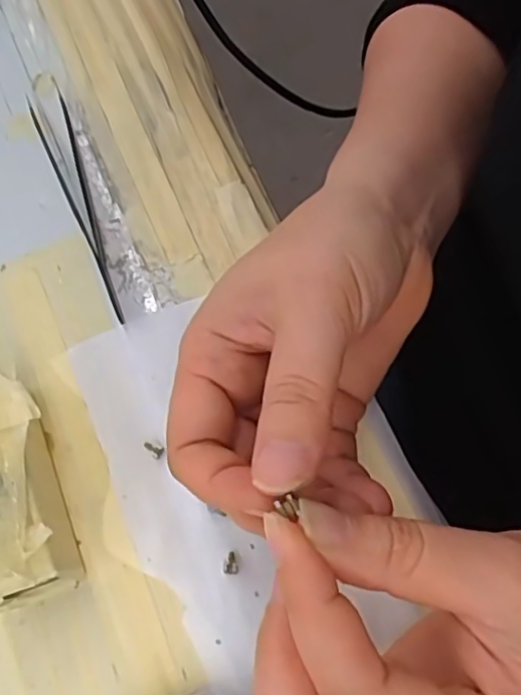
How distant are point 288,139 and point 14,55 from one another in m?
0.88

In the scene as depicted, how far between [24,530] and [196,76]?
230mm

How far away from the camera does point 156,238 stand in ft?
0.90

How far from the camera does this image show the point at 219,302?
0.653 feet

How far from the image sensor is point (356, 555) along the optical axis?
0.15 meters

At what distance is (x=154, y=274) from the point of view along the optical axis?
270mm

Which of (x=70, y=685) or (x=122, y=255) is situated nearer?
(x=70, y=685)

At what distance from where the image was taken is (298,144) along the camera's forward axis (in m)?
1.16

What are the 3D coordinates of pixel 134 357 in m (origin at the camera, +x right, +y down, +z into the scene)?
(-0.054, 0.005, 0.256)

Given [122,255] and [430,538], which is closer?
[430,538]

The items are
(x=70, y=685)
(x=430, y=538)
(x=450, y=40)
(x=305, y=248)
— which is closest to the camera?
(x=430, y=538)

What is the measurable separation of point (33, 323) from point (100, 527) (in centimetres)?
9.2

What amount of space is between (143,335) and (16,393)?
0.06 metres

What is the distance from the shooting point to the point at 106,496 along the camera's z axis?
0.778 ft

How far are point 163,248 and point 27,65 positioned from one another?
0.13m

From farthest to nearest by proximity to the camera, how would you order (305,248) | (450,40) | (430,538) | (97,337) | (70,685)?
(450,40) > (97,337) > (70,685) > (305,248) > (430,538)

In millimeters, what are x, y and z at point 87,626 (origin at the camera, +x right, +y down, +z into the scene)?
(-64, 103, 221)

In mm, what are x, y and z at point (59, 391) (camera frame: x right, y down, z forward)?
(-84, 19, 251)

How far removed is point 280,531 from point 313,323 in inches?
2.25

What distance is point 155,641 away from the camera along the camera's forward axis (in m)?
0.22

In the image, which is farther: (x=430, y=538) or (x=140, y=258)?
(x=140, y=258)

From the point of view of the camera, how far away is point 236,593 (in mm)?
224

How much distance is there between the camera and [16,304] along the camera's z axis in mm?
265
